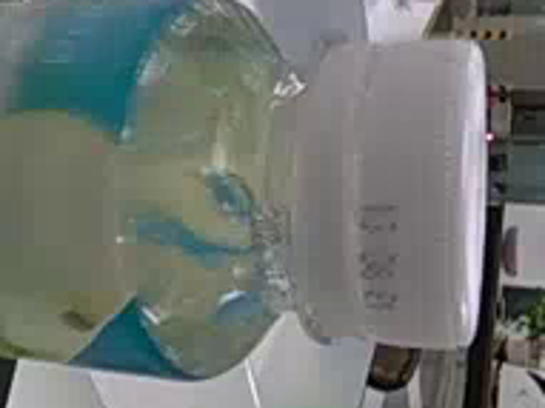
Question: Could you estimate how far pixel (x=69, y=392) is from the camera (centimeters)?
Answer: about 29.8 cm

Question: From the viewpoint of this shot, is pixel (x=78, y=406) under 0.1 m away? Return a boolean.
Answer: false

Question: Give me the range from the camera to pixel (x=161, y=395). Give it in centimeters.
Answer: about 30.0 cm

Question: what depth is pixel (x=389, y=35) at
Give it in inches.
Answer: about 53.8 in

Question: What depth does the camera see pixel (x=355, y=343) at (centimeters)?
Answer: about 50.5 cm

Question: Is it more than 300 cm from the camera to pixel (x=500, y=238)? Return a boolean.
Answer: false

